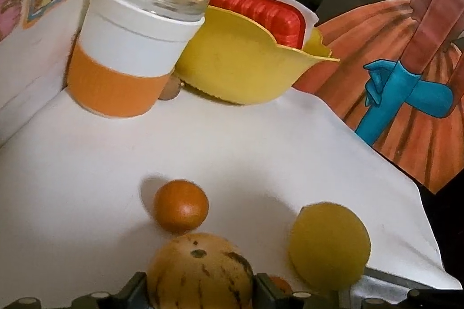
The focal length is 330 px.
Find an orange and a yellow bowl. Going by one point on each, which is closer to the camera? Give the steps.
Orange: at (181, 204), depth ≈ 18.8 cm
Yellow bowl: at (233, 60), depth ≈ 26.5 cm
Compare the depths: 18.8 < 26.5
Closer to the camera: orange
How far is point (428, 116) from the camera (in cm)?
64.4
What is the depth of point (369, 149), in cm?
46.8
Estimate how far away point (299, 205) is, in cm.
28.0
